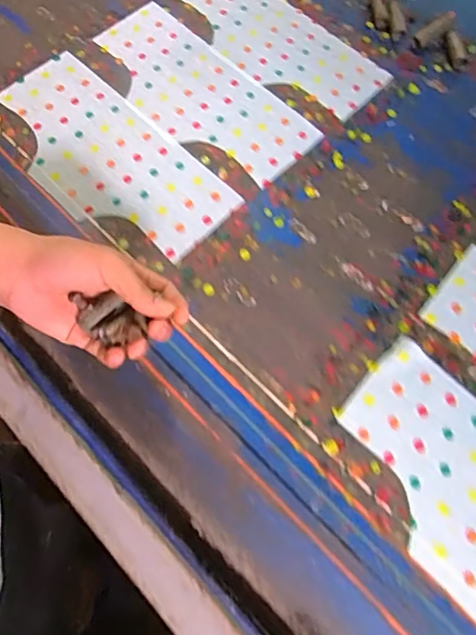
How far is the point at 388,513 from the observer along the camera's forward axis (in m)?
0.499

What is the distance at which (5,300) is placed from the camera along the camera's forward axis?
401 millimetres

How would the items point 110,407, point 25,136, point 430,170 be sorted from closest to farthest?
point 110,407 → point 25,136 → point 430,170

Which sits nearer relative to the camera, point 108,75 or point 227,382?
point 227,382

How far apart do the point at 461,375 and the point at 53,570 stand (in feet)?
1.463

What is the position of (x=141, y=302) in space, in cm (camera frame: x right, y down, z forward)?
(-7.8, -1.4, 40.3)

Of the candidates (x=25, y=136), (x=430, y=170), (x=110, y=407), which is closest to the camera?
(x=110, y=407)

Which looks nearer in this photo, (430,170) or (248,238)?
(248,238)

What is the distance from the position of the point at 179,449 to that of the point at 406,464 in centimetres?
20.5

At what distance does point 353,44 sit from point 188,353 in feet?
1.588

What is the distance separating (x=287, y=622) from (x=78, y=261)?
0.335 metres

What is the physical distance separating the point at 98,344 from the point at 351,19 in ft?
1.917

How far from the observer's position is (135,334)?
1.299 feet

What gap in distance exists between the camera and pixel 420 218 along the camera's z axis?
59.3 centimetres

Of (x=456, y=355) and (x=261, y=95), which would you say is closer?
(x=456, y=355)

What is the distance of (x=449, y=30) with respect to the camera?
2.127 ft

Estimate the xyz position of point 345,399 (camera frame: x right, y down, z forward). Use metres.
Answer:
(0.099, 0.072, 0.520)

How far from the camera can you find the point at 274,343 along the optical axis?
525 mm

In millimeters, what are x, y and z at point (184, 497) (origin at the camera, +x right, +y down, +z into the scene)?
(-50, 152, 483)

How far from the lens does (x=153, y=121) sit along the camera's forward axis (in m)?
0.579

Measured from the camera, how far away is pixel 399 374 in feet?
1.747

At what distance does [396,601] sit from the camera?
47.9 centimetres

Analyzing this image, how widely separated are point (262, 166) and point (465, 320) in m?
0.270
